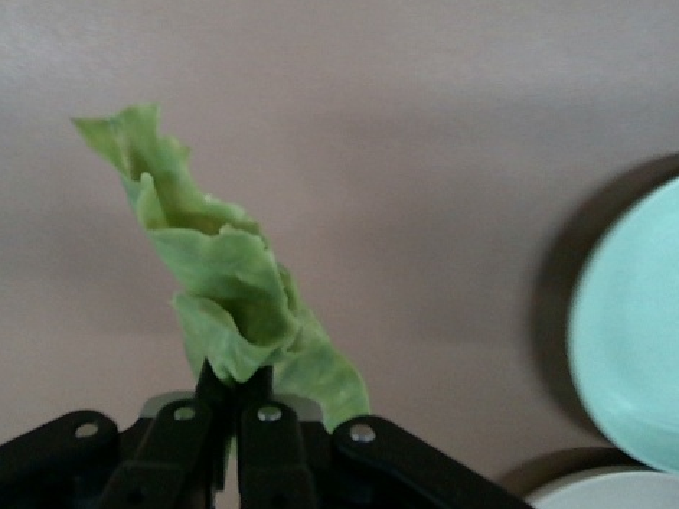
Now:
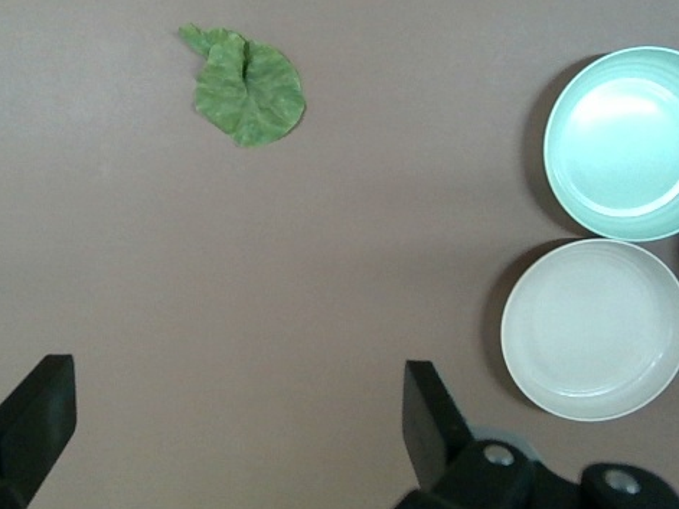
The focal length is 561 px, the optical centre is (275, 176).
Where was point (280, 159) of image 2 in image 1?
[115, 294]
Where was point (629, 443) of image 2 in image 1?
out of view
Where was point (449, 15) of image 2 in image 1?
[425, 64]
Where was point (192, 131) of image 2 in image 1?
out of view
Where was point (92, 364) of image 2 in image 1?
out of view
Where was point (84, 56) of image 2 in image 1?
out of view
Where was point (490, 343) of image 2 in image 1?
out of view
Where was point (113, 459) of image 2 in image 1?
out of view
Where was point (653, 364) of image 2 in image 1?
out of view
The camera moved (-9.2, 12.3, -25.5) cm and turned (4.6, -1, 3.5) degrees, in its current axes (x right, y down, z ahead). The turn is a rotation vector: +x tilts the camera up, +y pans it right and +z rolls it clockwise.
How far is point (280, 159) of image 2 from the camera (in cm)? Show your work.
Same point in image 1: (115, 294)
Lens distortion: small
Without the rotation = (115, 294) rotated by (-4.6, 1, -3.5) degrees = (131, 351)
Parallax in y = 351 - 159 = 192 px
Pixels from centre = 351 - 176 = 175 px
Depth = (focal length * move down - pixels from centre * move ahead) / parallax = (561 * 12.3 - 175 * (-25.5)) / 192 = (6900.3 - (-4462.5)) / 192 = 11362.8 / 192 = 59.2 cm
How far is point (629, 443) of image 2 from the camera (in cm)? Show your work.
Same point in image 1: out of view, so can't triangulate
Depth by eye: about 61.7 cm
